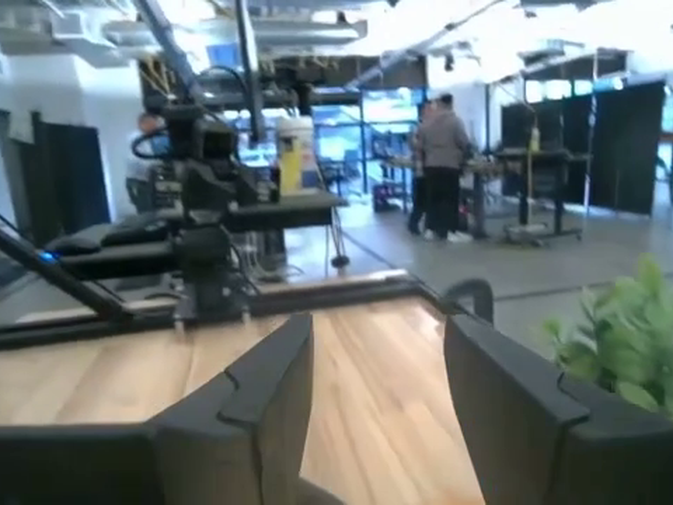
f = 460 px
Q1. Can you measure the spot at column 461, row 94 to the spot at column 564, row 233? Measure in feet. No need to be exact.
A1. 6 feet.

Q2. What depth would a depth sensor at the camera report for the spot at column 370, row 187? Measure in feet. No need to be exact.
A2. 18 feet.

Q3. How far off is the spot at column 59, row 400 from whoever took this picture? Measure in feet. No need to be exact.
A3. 2 feet.

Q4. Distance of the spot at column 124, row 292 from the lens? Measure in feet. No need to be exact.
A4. 3 feet.

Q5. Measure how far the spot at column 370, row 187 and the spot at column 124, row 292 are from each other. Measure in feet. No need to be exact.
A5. 15 feet.

